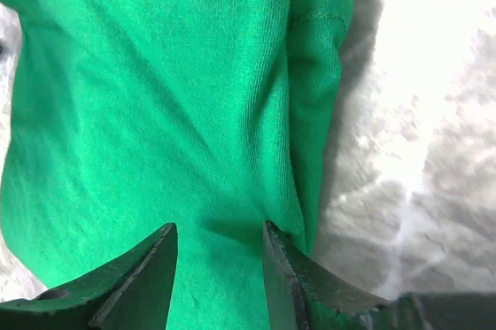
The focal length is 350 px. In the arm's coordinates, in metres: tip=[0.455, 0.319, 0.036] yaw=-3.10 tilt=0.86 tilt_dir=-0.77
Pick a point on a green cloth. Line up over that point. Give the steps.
Green cloth: pixel (174, 102)
Where the gripper would land: (227, 228)
Error right in the image ≈ -0.024 m
Error up in the image ≈ 0.054 m
Image right, in the arm's axes = (cos(yaw), sin(yaw)) = (cos(-3.10), sin(-3.10)) = (-0.999, -0.042)
Image up, in the arm's axes = (-sin(yaw), cos(yaw)) = (0.042, -0.999)
Move = error right × image right + error up × image up = -0.024 × (-0.999, -0.042) + 0.054 × (0.042, -0.999) = (0.026, -0.053) m
Goal = tip + move = (0.455, 0.319) + (0.026, -0.053) = (0.481, 0.266) m
Length of the move = √(0.026² + (-0.053)²) = 0.059 m
Lined up before the move (within 0.02 m)? 0.059 ≥ 0.02, so no
